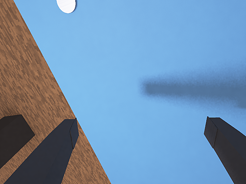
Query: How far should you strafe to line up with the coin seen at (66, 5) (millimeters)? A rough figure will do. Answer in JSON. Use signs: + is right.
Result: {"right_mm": -63}
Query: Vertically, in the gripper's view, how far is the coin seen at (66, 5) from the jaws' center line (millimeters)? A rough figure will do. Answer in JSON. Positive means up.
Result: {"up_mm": 78}
